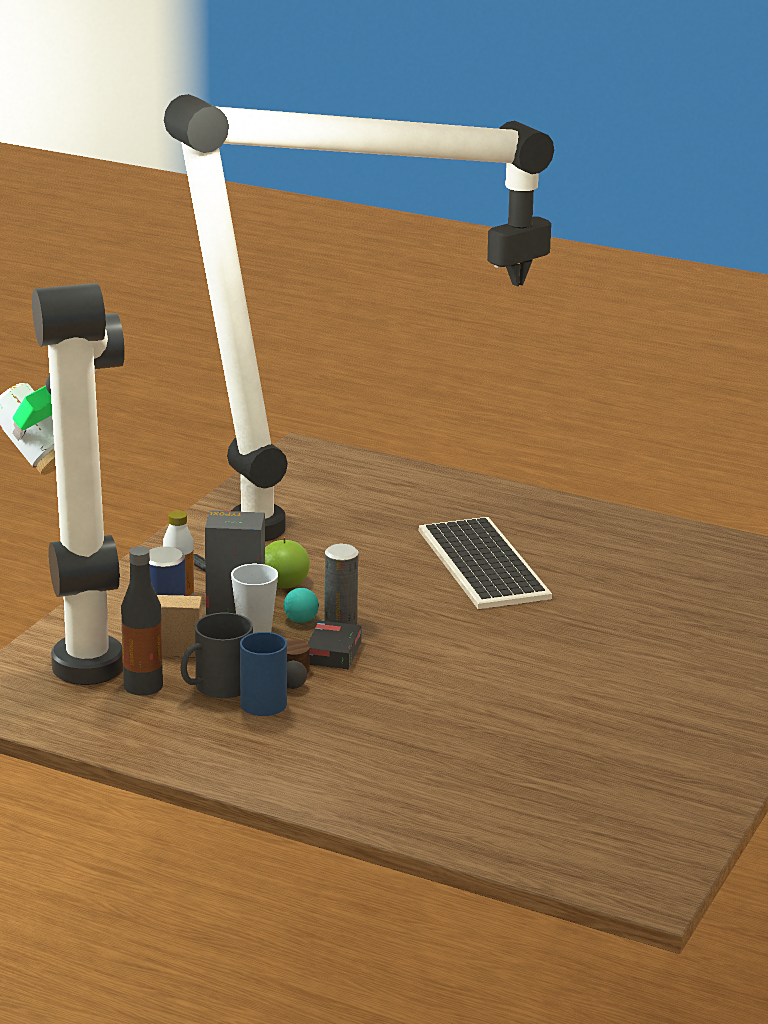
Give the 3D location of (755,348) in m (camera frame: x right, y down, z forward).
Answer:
(1.171, -0.516, 7.237)

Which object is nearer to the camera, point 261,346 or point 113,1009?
point 113,1009

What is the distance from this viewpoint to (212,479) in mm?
6271

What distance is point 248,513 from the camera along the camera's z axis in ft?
12.148

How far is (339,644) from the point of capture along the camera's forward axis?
3580 mm

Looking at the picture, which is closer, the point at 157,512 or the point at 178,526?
the point at 178,526

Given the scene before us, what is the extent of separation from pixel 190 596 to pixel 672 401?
3.478 metres

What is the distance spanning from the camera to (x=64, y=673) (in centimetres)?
350.7

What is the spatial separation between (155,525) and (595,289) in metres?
2.272

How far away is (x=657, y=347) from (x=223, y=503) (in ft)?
11.053

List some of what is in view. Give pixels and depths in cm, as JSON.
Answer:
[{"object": "box", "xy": [334, 644], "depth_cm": 358.0}, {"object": "cup", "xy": [255, 594], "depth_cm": 360.3}]

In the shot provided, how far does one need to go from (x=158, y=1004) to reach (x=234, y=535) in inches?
41.04

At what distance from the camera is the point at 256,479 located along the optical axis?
3.910 metres

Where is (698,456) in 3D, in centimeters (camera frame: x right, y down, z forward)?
(88.7, -15.7, 647.7)

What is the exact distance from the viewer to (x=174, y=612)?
3560 mm

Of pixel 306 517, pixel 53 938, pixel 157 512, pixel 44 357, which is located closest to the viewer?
pixel 306 517

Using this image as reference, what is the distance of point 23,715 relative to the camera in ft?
11.237

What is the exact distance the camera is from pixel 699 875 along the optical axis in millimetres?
3086
